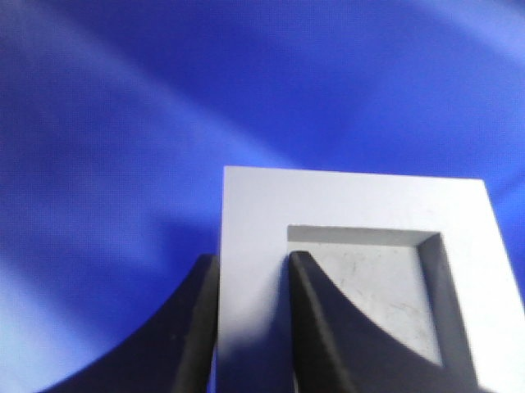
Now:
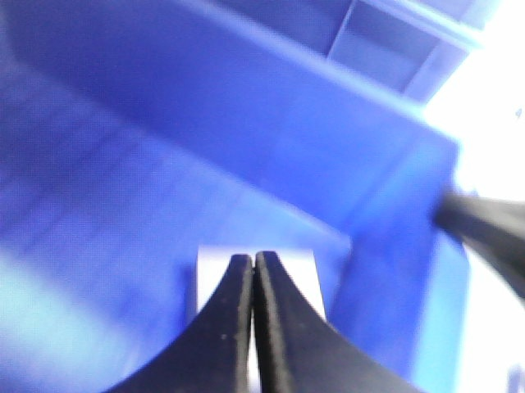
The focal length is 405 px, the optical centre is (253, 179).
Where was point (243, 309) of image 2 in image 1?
on the gripper
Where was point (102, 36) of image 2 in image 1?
out of view
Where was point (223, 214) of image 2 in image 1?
hidden
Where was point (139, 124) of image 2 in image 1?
[160, 77]
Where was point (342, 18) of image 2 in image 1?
out of view
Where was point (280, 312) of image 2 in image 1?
on the gripper
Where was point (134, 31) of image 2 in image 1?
out of view
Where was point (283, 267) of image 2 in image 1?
on the gripper
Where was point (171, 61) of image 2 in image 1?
out of view
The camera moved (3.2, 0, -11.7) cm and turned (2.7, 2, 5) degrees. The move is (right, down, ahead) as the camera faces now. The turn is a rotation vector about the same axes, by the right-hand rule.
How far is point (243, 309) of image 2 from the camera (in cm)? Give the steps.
Match in image 1: it moves with the camera, so can't triangulate
Estimated depth ≈ 8.6 cm
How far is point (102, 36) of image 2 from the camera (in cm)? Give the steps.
Match in image 1: out of view, so can't triangulate
Estimated depth ≈ 41.0 cm
